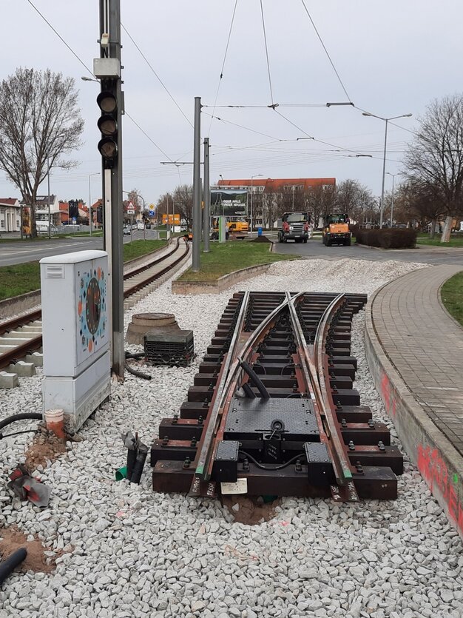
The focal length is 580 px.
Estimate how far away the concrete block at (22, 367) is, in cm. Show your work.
Edges: (7, 368), (35, 369)
True size: about 38.7 cm
Apparent size = sqrt((35 - 7)^2 + (369 - 368)^2) = 28 px
Distance from the camera = focal length * true size / apparent size = 580 * 38.7 / 28 = 801.6 cm
